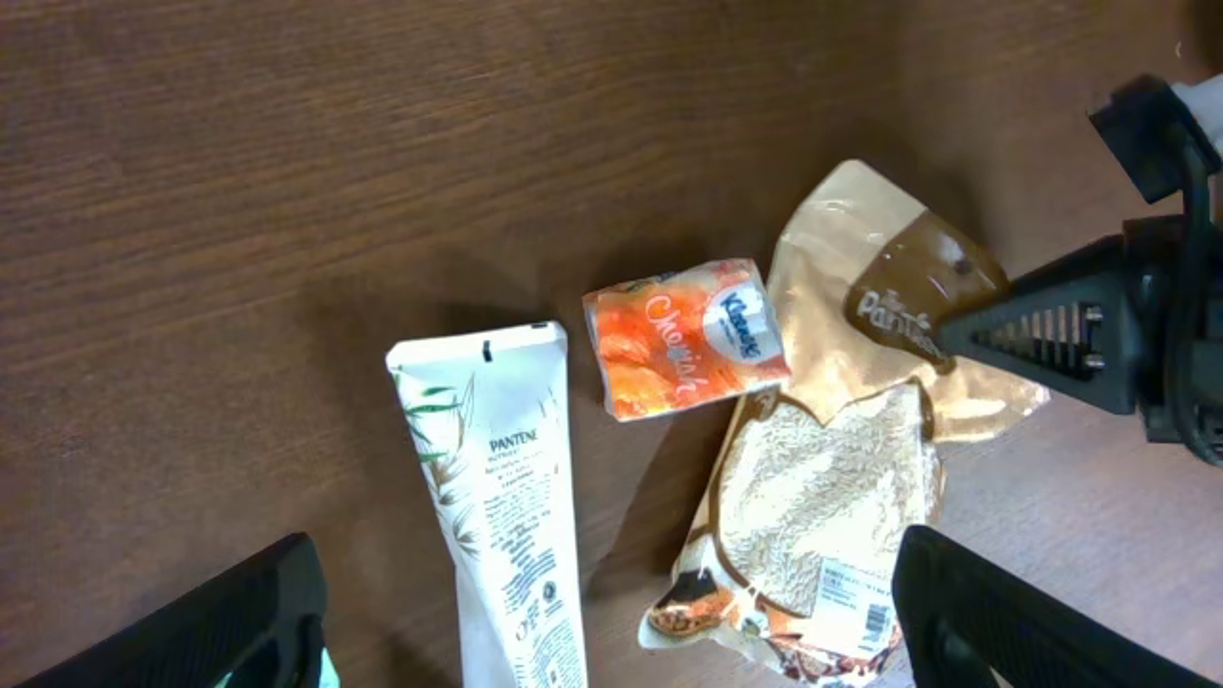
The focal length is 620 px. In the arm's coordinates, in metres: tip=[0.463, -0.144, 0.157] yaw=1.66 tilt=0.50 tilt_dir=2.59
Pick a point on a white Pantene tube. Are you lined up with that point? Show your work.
White Pantene tube: at (478, 381)
Where the gripper would land: (494, 417)
Error right in the image ≈ -0.005 m
Error up in the image ≈ 0.012 m
Image right, in the arm's axes = (cos(yaw), sin(yaw)) = (cos(1.66), sin(1.66)) = (-0.089, 0.996)
Image up, in the arm's axes = (-sin(yaw), cos(yaw)) = (-0.996, -0.089)
Move = error right × image right + error up × image up = -0.005 × (-0.089, 0.996) + 0.012 × (-0.996, -0.089) = (-0.012, -0.006) m
Target = tip + move = (0.463, -0.144) + (-0.012, -0.006) = (0.451, -0.150) m
Distance to move = √((-0.012)² + (-0.006)²) = 0.013 m
Lined up (within 0.02 m)? 0.013 < 0.02, so yes
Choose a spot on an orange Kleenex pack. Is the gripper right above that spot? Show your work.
Orange Kleenex pack: at (685, 335)
Where the gripper would land: (494, 417)
Error right in the image ≈ 0.075 m
Error up in the image ≈ 0.028 m
Image right, in the arm's axes = (cos(yaw), sin(yaw)) = (cos(1.66), sin(1.66)) = (-0.089, 0.996)
Image up, in the arm's axes = (-sin(yaw), cos(yaw)) = (-0.996, -0.089)
Move = error right × image right + error up × image up = 0.075 × (-0.089, 0.996) + 0.028 × (-0.996, -0.089) = (-0.035, 0.072) m
Target = tip + move = (0.463, -0.144) + (-0.035, 0.072) = (0.428, -0.072) m
Distance to move = √((-0.035)² + 0.072²) = 0.080 m
Lined up (within 0.02 m)? 0.080 ≥ 0.02, so no
